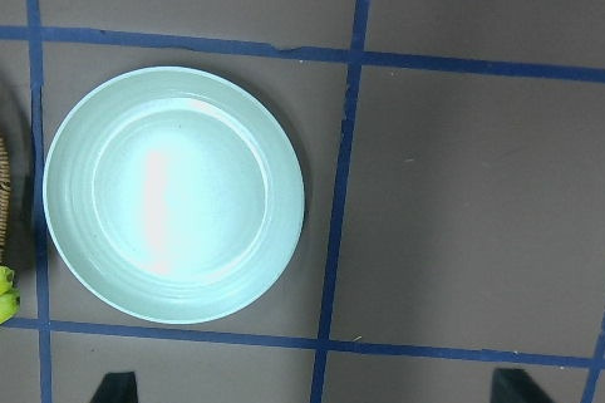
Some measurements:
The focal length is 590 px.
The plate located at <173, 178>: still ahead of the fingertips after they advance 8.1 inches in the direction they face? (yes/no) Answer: Yes
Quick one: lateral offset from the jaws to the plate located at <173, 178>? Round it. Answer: Left by 9 centimeters
